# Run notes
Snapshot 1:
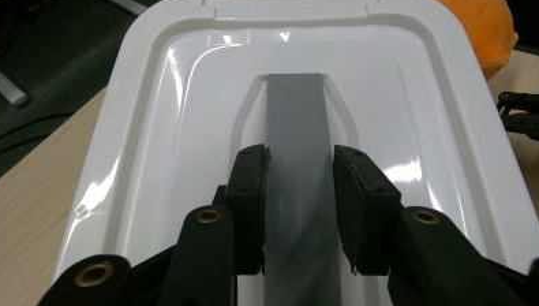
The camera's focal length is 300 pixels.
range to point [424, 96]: 15.9 cm.
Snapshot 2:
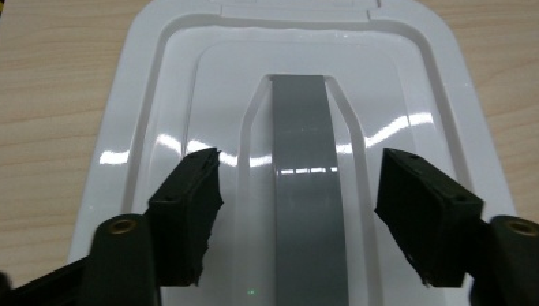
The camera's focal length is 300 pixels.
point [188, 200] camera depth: 6.9 cm.
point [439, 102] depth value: 14.6 cm.
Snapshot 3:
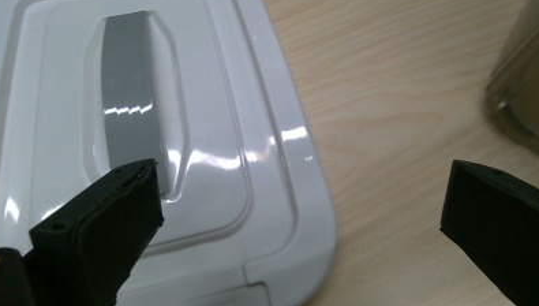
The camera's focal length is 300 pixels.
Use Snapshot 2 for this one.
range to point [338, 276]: 10.0 cm.
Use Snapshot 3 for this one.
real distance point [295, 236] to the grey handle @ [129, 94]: 11.0 cm.
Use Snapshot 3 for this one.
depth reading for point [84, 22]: 19.1 cm.
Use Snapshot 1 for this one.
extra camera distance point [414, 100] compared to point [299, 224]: 6.1 cm.
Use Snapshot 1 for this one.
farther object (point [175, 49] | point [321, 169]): Point [175, 49].
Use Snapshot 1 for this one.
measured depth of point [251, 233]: 7.7 cm.
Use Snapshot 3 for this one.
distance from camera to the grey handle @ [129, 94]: 15.3 cm.
